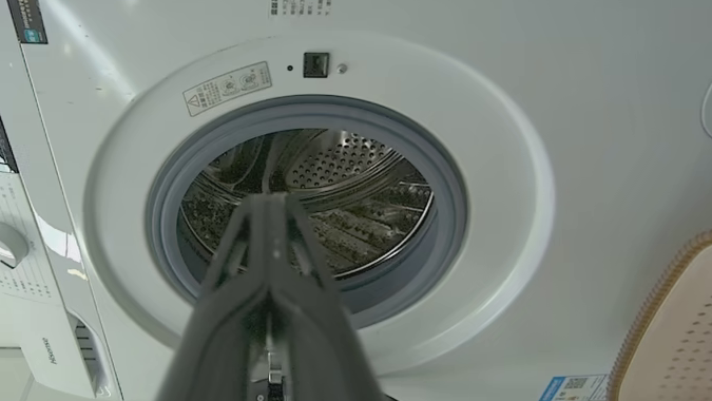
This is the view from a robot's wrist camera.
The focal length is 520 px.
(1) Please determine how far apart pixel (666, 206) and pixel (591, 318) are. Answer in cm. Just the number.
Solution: 17.1
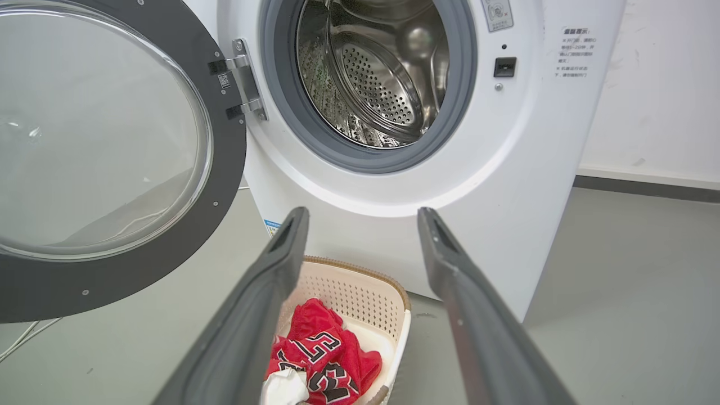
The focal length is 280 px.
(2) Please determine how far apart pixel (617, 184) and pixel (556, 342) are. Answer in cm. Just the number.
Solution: 61.7
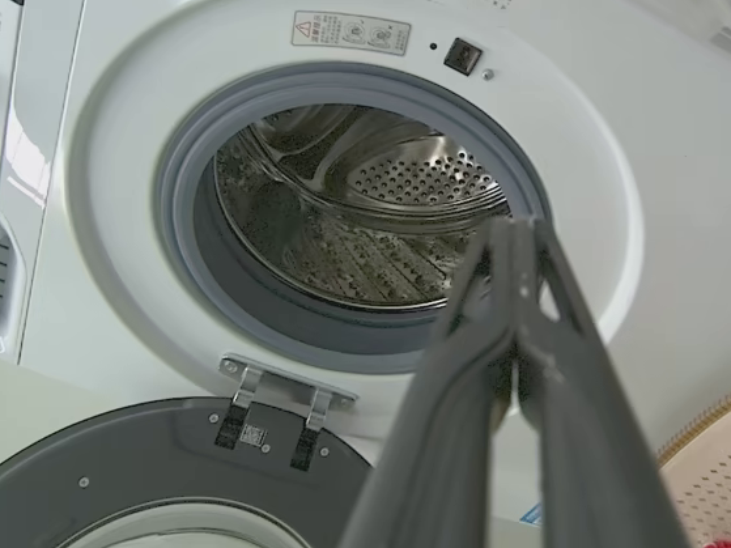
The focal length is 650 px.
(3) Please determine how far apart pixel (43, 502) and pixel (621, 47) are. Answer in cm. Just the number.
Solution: 59.2
